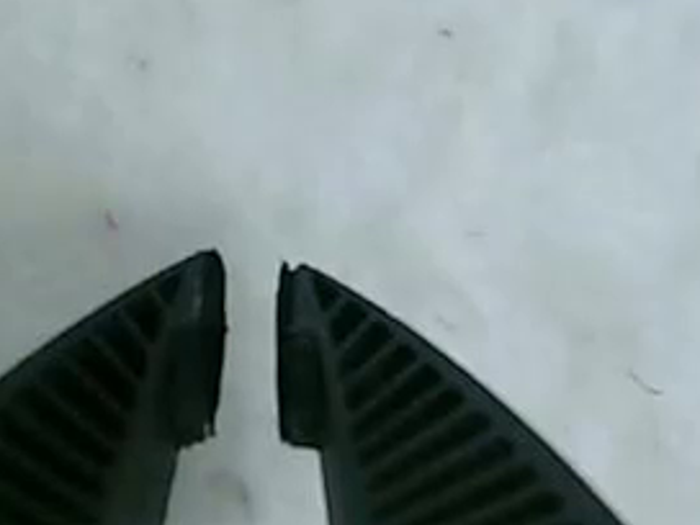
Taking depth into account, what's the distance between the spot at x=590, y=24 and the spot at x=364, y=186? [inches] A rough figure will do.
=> Around 2 inches.
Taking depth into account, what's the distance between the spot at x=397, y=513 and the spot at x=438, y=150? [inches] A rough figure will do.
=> Around 3 inches.
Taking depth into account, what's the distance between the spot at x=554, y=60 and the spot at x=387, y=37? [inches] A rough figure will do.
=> Around 1 inch.
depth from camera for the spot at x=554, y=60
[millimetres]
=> That's 184 millimetres.
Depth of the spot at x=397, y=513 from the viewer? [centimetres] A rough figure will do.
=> About 10 centimetres.
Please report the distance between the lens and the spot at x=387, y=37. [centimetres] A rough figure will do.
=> Roughly 18 centimetres.
